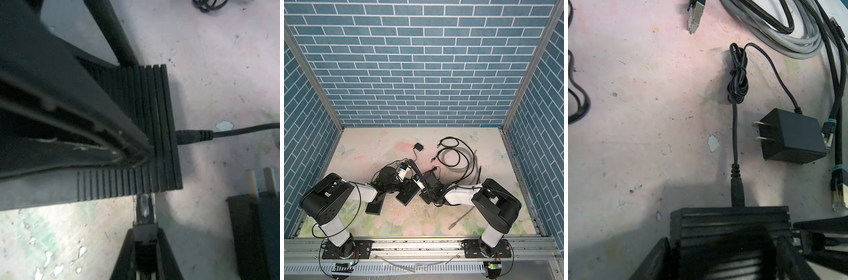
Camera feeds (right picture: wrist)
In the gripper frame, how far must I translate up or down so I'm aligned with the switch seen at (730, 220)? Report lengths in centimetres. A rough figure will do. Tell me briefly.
Target offset 1 cm up.
